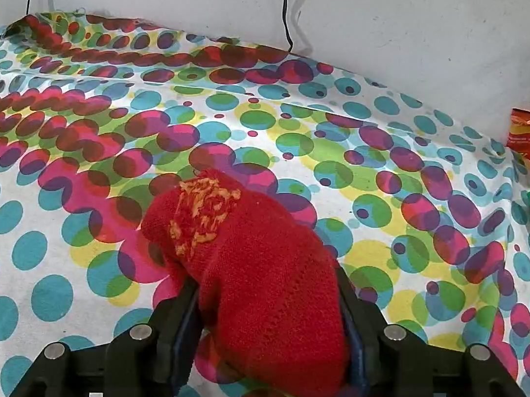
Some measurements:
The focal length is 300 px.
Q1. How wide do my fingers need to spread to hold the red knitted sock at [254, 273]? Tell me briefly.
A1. About 0.047 m across.

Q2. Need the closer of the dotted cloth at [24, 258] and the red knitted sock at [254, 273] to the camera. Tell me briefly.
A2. Looks like the red knitted sock.

